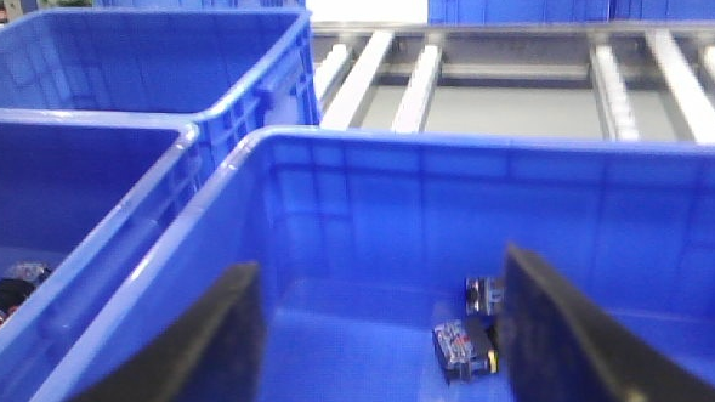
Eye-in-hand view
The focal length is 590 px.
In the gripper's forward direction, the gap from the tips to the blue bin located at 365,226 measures 0.350 m.
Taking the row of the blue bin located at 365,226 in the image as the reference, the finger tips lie below it.
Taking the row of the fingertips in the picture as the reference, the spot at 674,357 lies below it.
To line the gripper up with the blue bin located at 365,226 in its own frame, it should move 0.005 m to the left and 0.178 m down.
